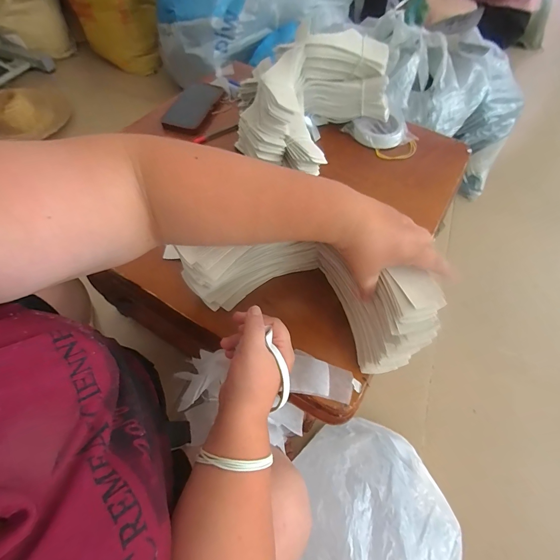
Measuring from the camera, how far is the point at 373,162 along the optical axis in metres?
0.619

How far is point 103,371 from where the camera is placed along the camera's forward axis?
0.261 metres

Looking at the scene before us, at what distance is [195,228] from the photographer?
0.904ft

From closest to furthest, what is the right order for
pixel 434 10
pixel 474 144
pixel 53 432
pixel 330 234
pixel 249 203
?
1. pixel 53 432
2. pixel 249 203
3. pixel 330 234
4. pixel 474 144
5. pixel 434 10

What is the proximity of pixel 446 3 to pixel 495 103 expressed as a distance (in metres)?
0.591

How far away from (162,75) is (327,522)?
1.784 meters

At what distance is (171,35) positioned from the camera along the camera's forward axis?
3.723 ft

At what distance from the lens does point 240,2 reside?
1.091 meters

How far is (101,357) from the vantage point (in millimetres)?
265

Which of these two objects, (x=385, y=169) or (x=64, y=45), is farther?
(x=64, y=45)

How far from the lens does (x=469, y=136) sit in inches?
41.65

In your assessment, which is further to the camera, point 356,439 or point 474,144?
point 474,144

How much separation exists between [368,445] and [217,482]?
0.430 m

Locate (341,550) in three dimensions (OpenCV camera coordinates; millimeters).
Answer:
(89, 390, 448)

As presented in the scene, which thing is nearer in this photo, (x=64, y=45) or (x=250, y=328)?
(x=250, y=328)

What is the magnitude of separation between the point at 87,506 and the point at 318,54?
27.23 inches

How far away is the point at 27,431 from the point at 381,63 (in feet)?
2.519

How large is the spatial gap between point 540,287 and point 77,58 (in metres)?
2.164

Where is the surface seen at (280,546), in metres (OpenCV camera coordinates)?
(0.000, 0.272, 0.317)

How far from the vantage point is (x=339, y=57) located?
0.579 m

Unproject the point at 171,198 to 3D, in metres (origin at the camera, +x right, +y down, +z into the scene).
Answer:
(-0.087, -0.065, 0.250)

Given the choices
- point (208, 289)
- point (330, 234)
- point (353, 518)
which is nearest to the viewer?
point (330, 234)

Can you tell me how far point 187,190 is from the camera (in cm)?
24.8
